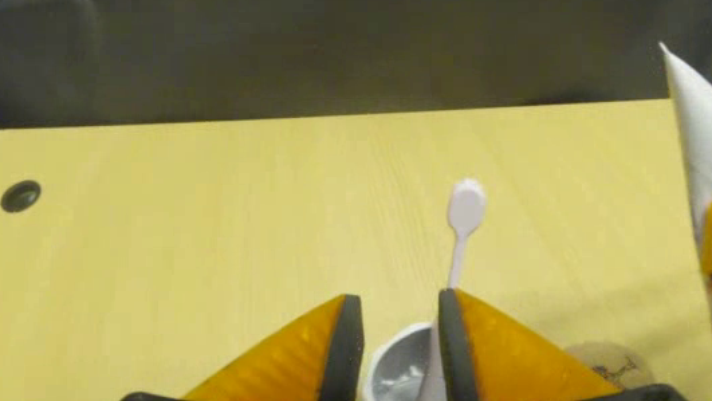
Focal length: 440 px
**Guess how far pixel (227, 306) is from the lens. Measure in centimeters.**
29.3 cm

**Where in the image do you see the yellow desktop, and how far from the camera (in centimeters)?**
(134, 270), 30.6 cm

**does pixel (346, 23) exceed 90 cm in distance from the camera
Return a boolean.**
False

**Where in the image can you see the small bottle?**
No small bottle in this image

